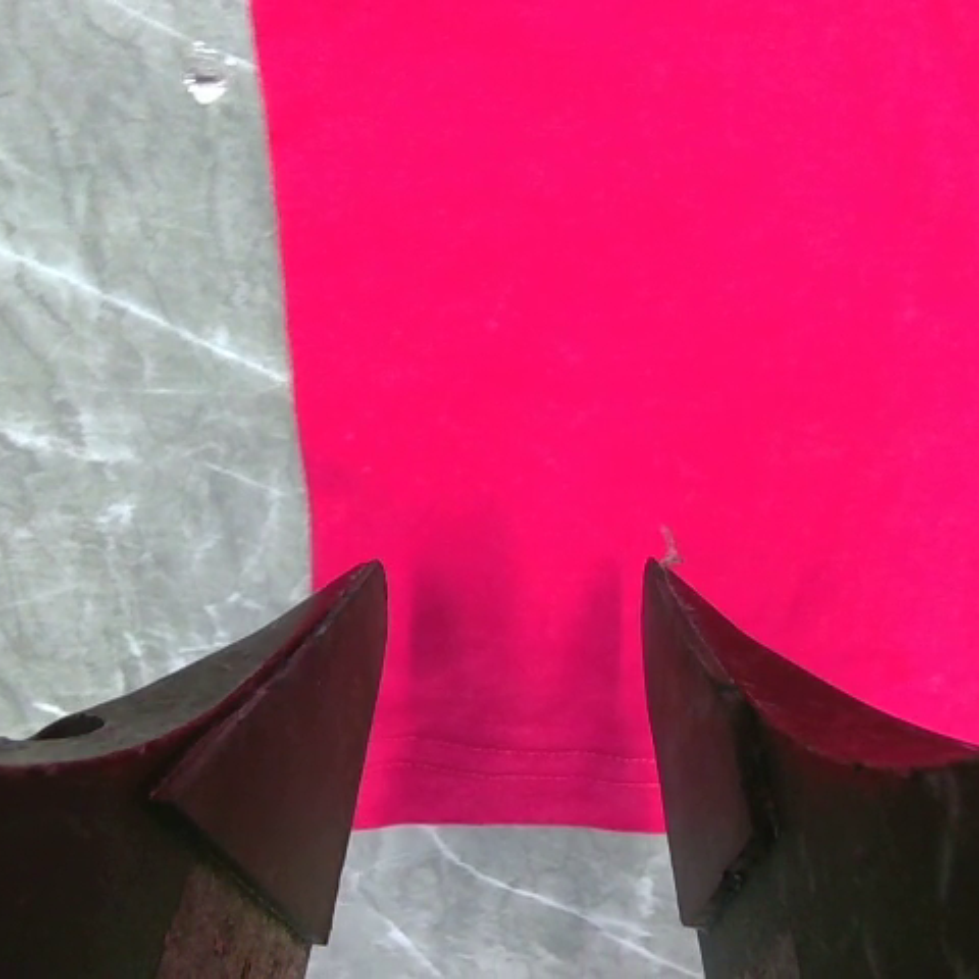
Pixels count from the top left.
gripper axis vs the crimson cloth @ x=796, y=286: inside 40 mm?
No.
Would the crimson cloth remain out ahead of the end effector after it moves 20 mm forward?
Yes.
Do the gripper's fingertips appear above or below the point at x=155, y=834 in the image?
Above.
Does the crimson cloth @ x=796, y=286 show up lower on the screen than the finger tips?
No.
